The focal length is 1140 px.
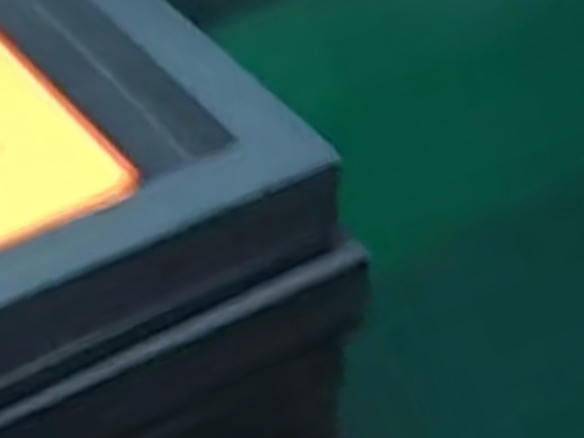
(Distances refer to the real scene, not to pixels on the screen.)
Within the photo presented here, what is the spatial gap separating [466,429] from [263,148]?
1.543 metres

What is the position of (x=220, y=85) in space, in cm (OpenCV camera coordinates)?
(-2.0, -3.6, 31.1)

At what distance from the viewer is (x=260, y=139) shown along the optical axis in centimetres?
29.3

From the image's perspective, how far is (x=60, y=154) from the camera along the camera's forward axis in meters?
0.311

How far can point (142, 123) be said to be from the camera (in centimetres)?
34.1

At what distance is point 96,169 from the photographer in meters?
0.307

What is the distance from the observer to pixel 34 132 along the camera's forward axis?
0.317m

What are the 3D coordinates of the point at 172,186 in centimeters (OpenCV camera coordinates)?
(-3.0, -0.8, 28.6)

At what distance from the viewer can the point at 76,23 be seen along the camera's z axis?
0.384 meters

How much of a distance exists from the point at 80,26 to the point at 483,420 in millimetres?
1490

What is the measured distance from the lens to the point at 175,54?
1.067ft

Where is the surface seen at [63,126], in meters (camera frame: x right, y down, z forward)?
(-0.064, -0.026, 0.319)

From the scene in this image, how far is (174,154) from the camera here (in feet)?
1.066

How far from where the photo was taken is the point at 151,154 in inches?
12.88
